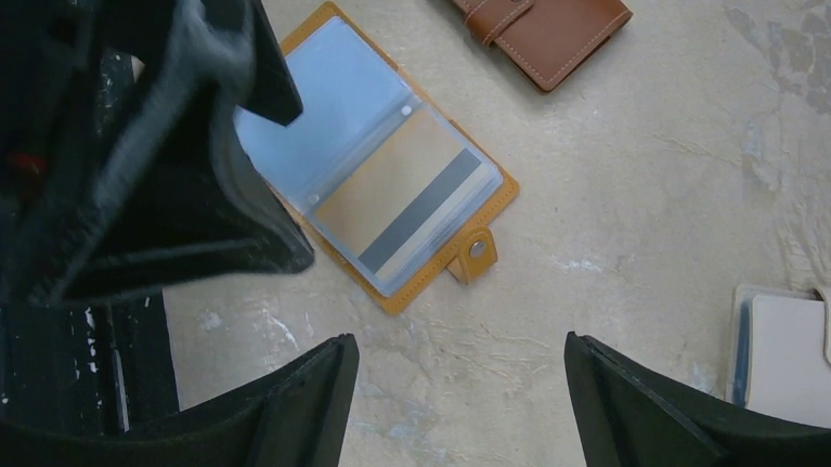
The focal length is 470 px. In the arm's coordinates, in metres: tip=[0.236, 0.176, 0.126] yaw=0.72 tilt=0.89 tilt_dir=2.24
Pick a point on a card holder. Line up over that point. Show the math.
Card holder: at (390, 185)
Where the gripper would land: (446, 336)
Gap right in the picture ≈ -0.032 m
Gap up in the picture ≈ 0.082 m
Picture right, in the arm's axes = (cos(yaw), sin(yaw)) = (cos(0.72), sin(0.72)) = (0.752, 0.659)
Picture up, in the arm's axes = (-sin(yaw), cos(yaw)) = (-0.659, 0.752)
Move = gap right × picture right + gap up × picture up = -0.032 × (0.752, 0.659) + 0.082 × (-0.659, 0.752) = (-0.078, 0.041) m
Target = tip + move = (0.236, 0.176) + (-0.078, 0.041) = (0.158, 0.217) m
Distance to move = √((-0.078)² + 0.041²) = 0.088 m
Lined up before moving (within 0.02 m)? 0.088 ≥ 0.02, so no
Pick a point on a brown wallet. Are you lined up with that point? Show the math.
Brown wallet: at (549, 16)
Where the gripper would land: (446, 336)
Gap right in the picture ≈ 0.057 m
Gap up in the picture ≈ 0.179 m
Picture right, in the arm's axes = (cos(yaw), sin(yaw)) = (cos(0.72), sin(0.72)) = (0.752, 0.659)
Picture up, in the arm's axes = (-sin(yaw), cos(yaw)) = (-0.659, 0.752)
Move = gap right × picture right + gap up × picture up = 0.057 × (0.752, 0.659) + 0.179 × (-0.659, 0.752) = (-0.075, 0.172) m
Target = tip + move = (0.236, 0.176) + (-0.075, 0.172) = (0.161, 0.348) m
Distance to move = √((-0.075)² + 0.172²) = 0.188 m
Lined up (within 0.02 m)? 0.188 ≥ 0.02, so no
